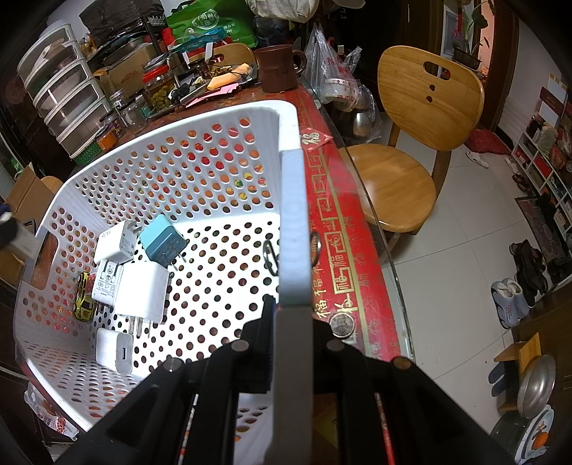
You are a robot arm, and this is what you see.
How far away does the wooden chair near (400, 172) sit from the point where this was shot?
28.5 inches

How far away from the viewer does the surface at (98, 225) sit?
9.1 inches

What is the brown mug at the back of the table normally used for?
Drinking hot drinks

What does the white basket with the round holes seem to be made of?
It seems to be made of plastic.

The brown mug near (277, 70) — depth?
15.2 inches

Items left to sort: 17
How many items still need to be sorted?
17 items

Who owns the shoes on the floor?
I can't tell from the photo who owns them.

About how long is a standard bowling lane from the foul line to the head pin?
It is about 18.3 metres, or 60 feet, long.

From where the camera stands, is the spot near (341, 324) or the teal charger near (163, 241) closer?
the spot near (341, 324)

